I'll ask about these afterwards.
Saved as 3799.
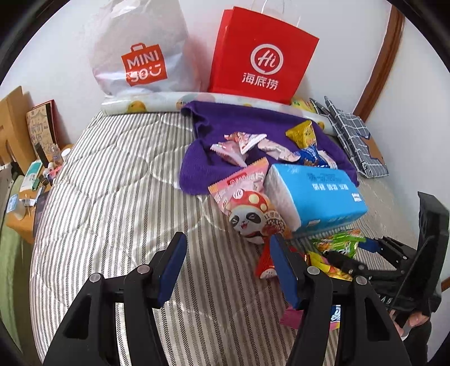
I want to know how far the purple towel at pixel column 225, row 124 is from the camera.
13.6 inches
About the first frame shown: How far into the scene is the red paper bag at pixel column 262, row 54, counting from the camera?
12.2 inches
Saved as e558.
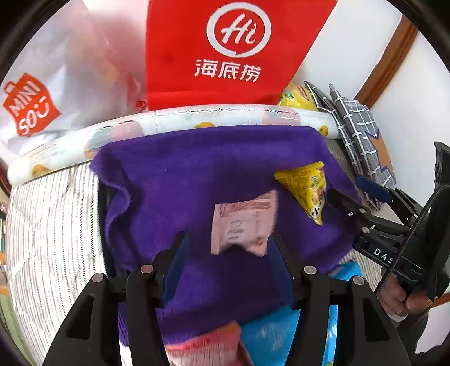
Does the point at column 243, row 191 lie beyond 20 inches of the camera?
No
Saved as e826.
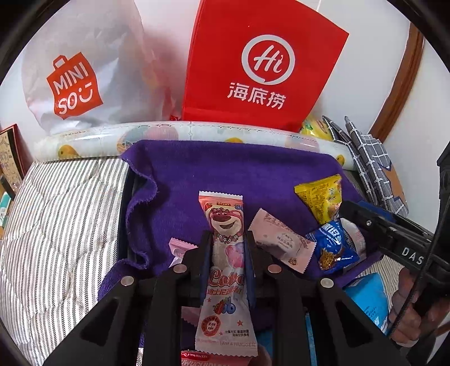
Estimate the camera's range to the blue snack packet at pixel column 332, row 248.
6.6 inches
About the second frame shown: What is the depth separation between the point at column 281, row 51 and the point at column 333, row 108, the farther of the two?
5.4 inches
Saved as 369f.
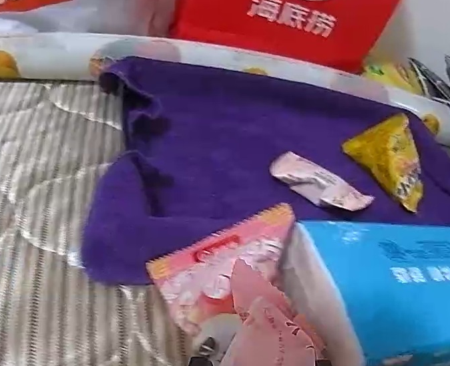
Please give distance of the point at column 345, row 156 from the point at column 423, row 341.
9.4 inches
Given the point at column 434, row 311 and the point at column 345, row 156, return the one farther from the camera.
The point at column 345, row 156
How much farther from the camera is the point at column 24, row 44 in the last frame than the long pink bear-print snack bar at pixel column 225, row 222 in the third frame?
8.2 inches
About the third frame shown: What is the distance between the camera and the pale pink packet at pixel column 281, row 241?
6.3 inches
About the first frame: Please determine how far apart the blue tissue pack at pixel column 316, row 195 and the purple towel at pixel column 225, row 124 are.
9.6 inches
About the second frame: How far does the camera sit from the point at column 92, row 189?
6.5 inches
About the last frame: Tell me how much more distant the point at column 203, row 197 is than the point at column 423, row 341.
4.6 inches
